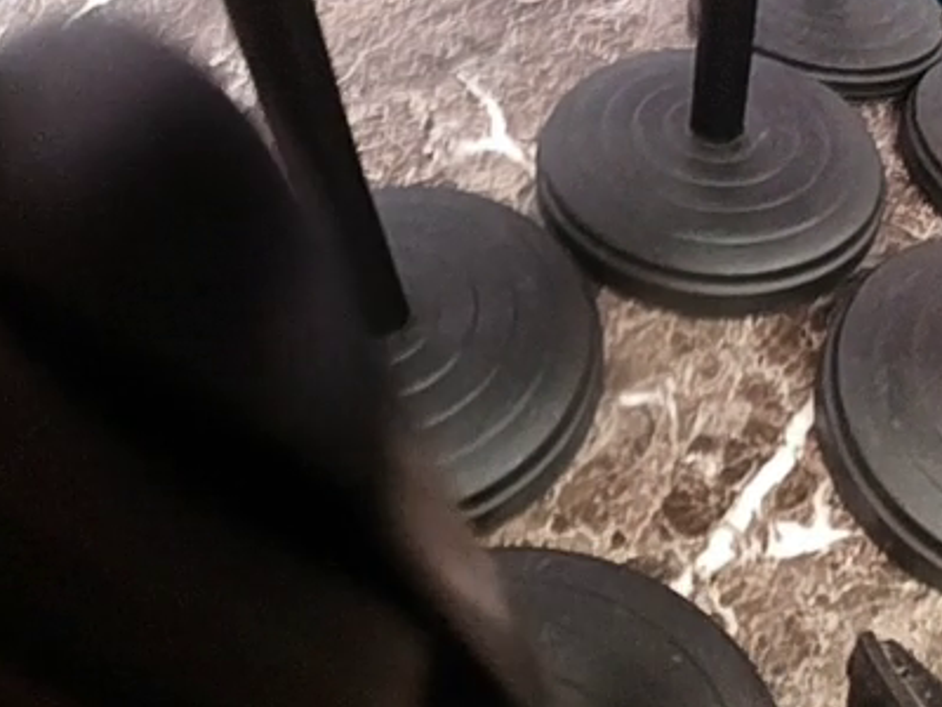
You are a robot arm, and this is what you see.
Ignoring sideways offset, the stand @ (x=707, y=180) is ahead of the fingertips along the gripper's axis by 159 mm.
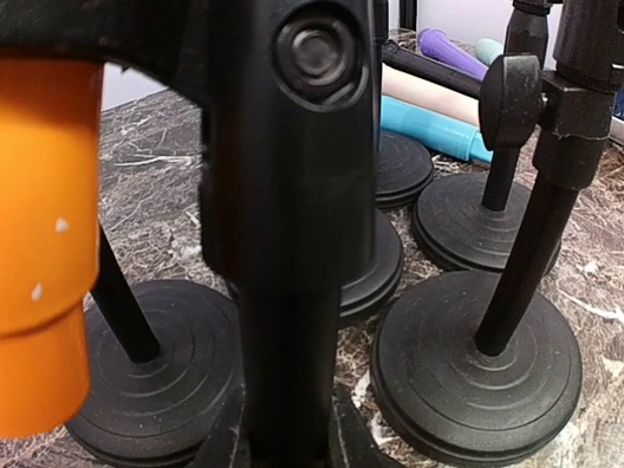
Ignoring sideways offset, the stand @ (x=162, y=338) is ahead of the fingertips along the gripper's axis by 77 mm.
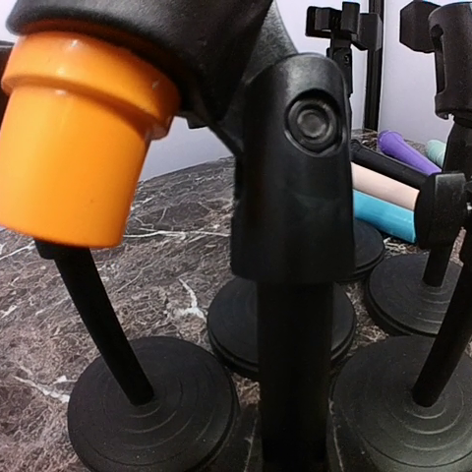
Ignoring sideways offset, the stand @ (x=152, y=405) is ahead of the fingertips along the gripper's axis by 52 mm.
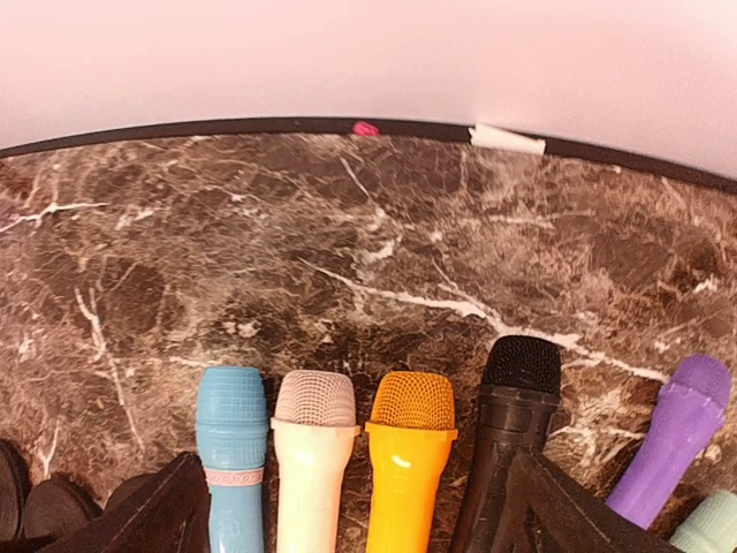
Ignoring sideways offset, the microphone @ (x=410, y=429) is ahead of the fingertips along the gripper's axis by 71 mm.
